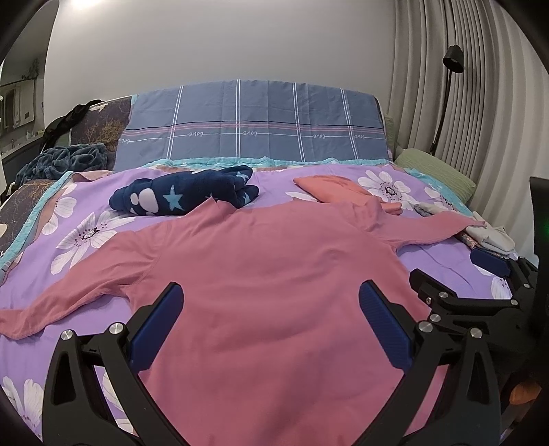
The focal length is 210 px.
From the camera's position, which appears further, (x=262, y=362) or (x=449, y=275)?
(x=449, y=275)

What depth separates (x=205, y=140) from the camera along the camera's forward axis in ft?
2.84

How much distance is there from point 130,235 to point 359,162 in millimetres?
1042

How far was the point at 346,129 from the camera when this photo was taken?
104.8 centimetres

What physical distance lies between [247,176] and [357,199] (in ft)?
0.94

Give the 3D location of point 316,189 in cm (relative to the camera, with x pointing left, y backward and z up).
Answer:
(-11.6, -55.5, 8.9)

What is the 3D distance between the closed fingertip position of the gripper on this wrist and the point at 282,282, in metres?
0.15

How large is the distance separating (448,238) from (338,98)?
1033 mm

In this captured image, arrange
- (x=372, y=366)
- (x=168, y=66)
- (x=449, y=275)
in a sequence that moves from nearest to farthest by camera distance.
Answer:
(x=372, y=366), (x=449, y=275), (x=168, y=66)

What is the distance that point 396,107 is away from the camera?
123.9cm

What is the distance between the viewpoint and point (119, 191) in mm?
444

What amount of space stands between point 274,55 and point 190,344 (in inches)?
55.66

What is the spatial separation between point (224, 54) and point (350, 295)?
134.8 centimetres

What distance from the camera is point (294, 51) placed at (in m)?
1.00

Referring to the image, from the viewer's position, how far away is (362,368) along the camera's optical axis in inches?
6.65

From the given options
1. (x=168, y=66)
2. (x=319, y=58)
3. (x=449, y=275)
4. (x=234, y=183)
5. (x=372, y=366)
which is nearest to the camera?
(x=372, y=366)

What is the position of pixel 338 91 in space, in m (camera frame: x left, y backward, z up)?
(-0.393, -1.047, 0.787)

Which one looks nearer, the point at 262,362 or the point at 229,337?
the point at 262,362

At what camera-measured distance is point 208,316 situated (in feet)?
0.73

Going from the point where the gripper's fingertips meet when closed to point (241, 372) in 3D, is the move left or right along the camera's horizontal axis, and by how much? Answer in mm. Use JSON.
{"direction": "left", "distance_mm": 31}

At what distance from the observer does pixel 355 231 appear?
36.1 centimetres

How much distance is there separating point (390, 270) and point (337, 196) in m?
0.27

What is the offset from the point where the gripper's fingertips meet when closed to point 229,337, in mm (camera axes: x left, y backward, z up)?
(47, -71, -89)

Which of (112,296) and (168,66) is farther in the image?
(168,66)

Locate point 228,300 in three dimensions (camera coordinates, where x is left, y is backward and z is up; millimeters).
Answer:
(55, -246, -96)

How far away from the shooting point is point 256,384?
0.514 ft

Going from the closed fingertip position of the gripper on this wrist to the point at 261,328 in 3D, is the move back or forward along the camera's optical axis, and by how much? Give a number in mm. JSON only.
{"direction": "forward", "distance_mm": 84}
